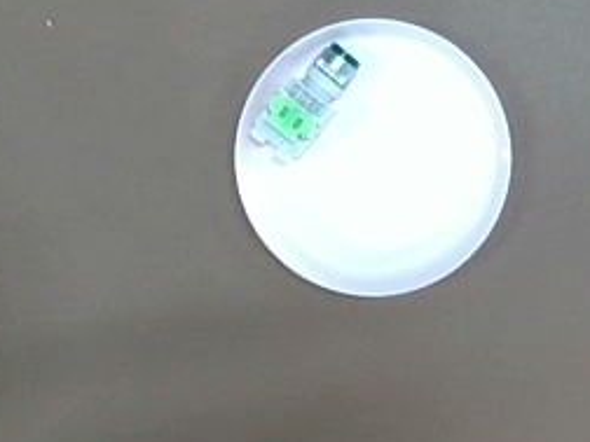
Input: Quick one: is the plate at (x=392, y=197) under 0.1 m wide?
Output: no
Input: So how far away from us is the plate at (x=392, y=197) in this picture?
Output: 0.620 m
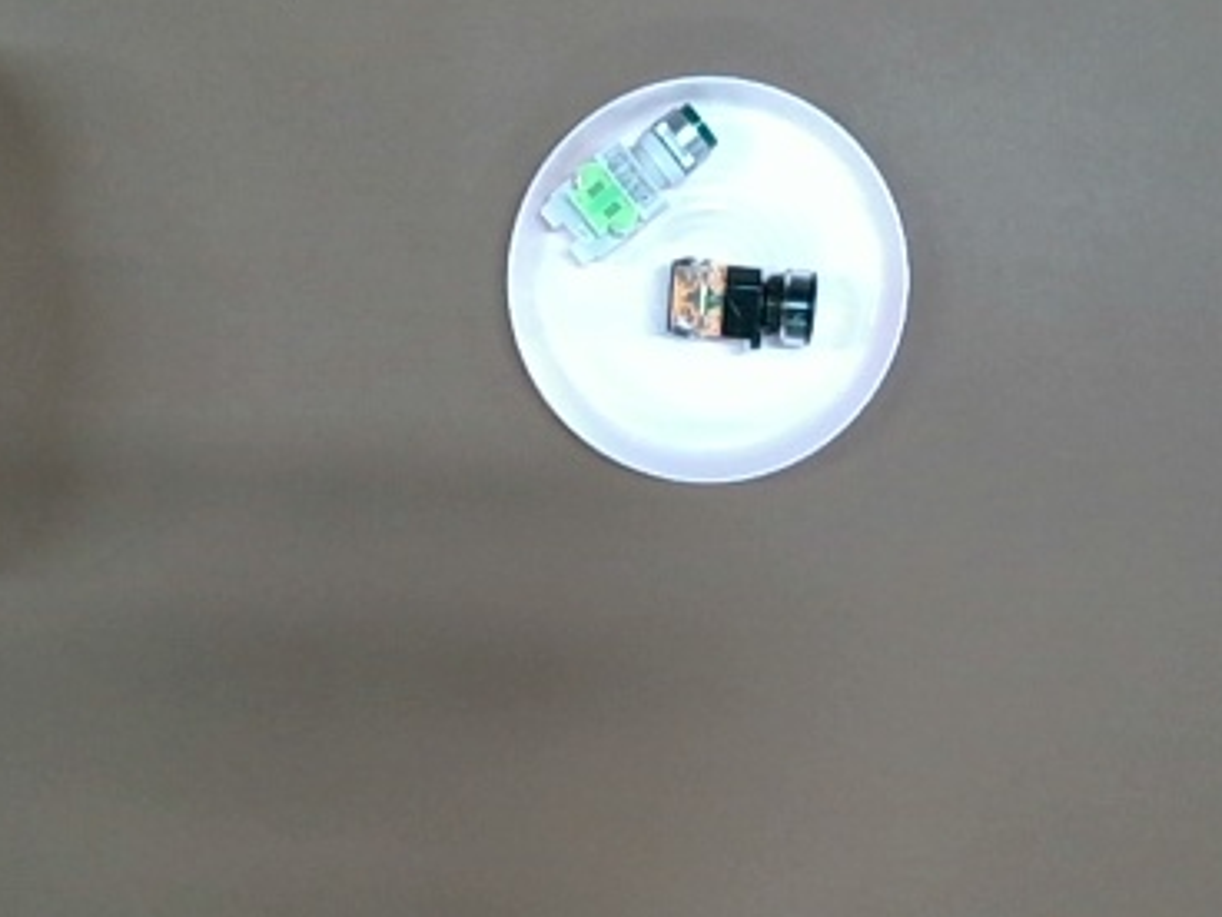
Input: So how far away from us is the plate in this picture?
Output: 0.596 m
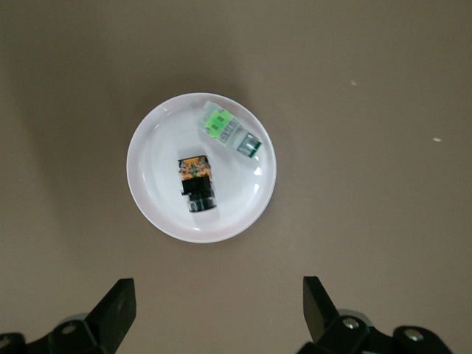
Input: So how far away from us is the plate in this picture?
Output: 0.361 m
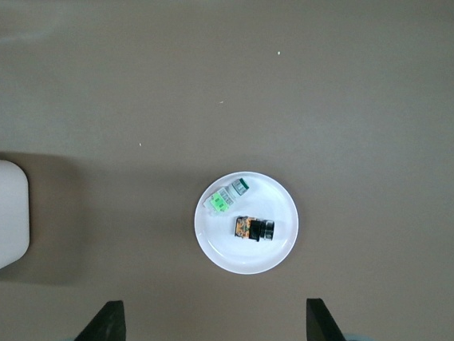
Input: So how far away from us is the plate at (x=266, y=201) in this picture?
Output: 0.554 m
